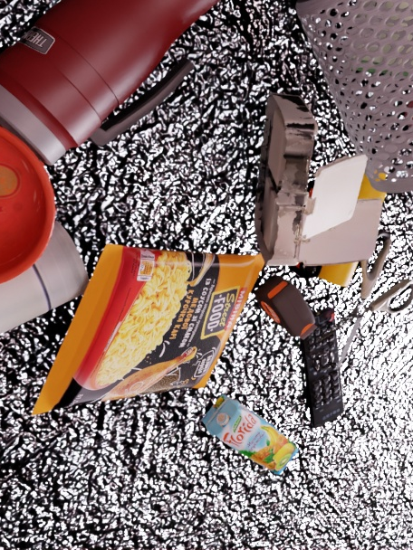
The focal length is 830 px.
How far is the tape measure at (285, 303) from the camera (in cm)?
85.4
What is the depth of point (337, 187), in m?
0.68
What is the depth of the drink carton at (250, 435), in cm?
90.9
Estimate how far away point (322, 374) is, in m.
0.94
